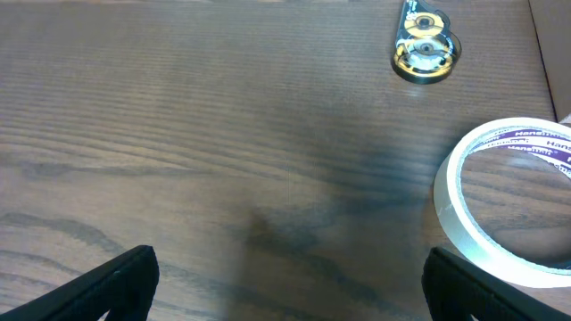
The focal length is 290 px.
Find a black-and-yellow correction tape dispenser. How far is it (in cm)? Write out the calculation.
Location: (426, 45)
Opposite edges: (396, 36), (460, 51)
Span in pixels = sqrt((460 - 396)^2 + (51 - 36)^2) = 66 px
True span ≈ 4.8 cm
Depth = focal length * true span / span in pixels = 290 * 4.8 / 66 = 21.1 cm
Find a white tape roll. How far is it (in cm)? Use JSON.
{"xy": [536, 136], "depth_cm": 16.8}
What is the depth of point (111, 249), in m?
0.190
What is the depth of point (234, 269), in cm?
17.4
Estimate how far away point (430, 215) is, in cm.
17.3
